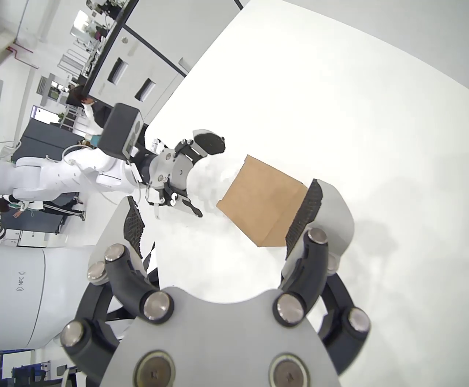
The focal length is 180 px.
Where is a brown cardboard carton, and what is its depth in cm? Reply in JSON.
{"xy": [262, 201], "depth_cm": 19.6}
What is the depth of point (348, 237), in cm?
7.5
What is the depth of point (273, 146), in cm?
30.6
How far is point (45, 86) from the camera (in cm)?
332.1
